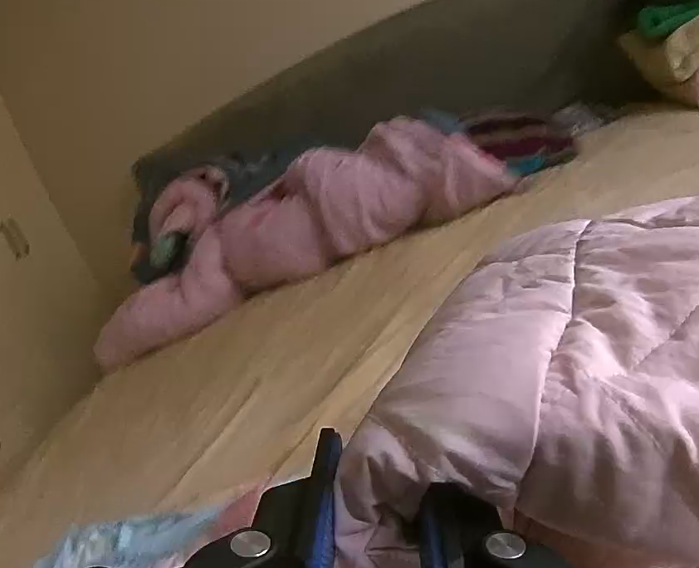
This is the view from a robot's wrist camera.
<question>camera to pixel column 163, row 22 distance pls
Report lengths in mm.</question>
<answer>2032 millimeters or so.</answer>
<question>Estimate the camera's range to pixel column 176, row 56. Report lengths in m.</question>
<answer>Depth: 2.084 meters.</answer>
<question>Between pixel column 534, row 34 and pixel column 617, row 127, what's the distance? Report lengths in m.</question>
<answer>Best guess: 0.502 meters.</answer>
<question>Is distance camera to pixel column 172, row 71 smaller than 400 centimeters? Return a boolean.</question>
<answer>True</answer>
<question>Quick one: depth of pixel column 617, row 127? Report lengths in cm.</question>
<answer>125.2 centimeters.</answer>
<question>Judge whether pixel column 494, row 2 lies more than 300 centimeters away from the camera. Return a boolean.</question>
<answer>False</answer>
